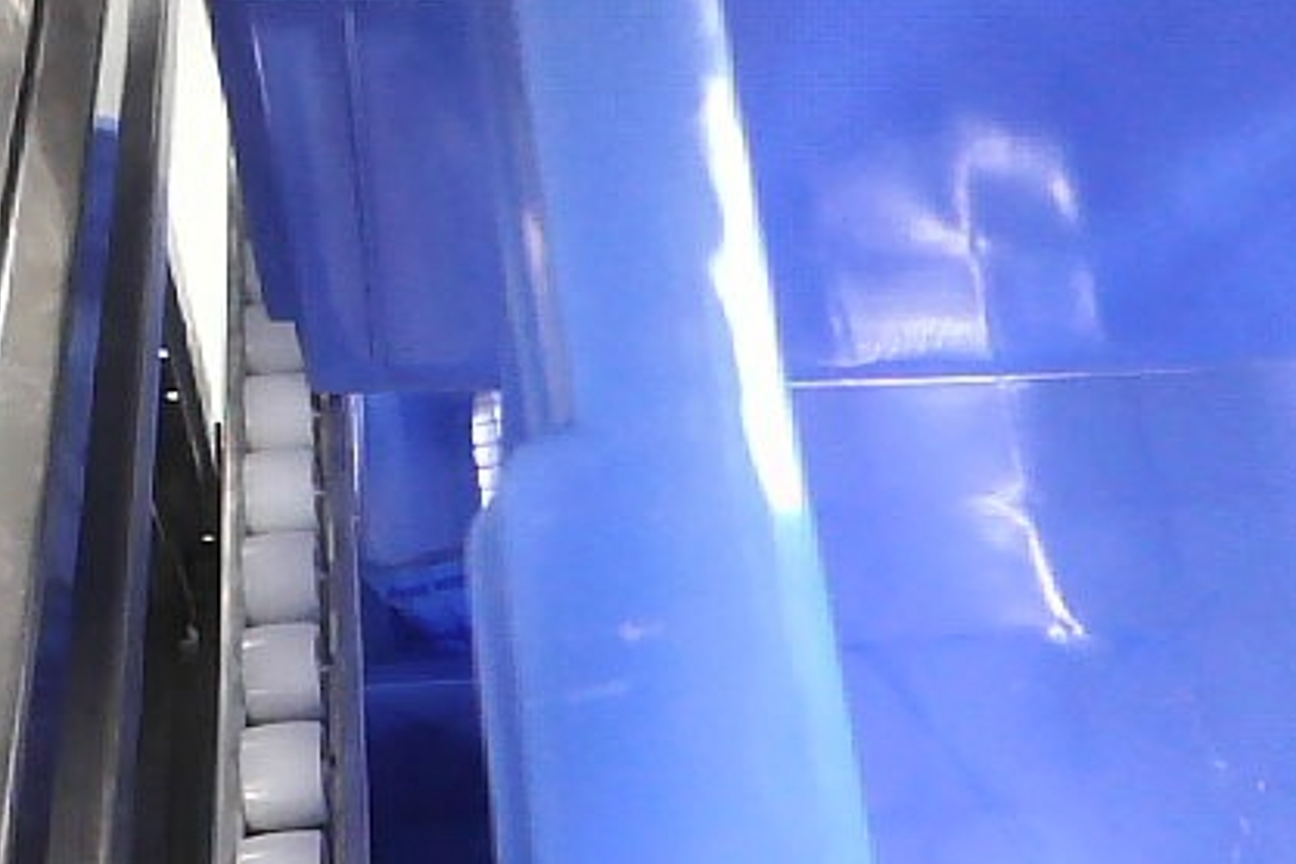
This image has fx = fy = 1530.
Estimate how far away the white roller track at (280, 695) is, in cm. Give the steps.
Actual size ≈ 2.5 cm
Edges: (239, 696), (326, 695)
Size in the image = √((326 - 239)² + (696 - 695)²) = 87 px
Depth = focal length × actual size / size in the image = 1530 × 2.5 / 87 = 44.0 cm
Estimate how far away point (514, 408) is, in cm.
11.1
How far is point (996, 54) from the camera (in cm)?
23.4
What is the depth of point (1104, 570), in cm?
31.2
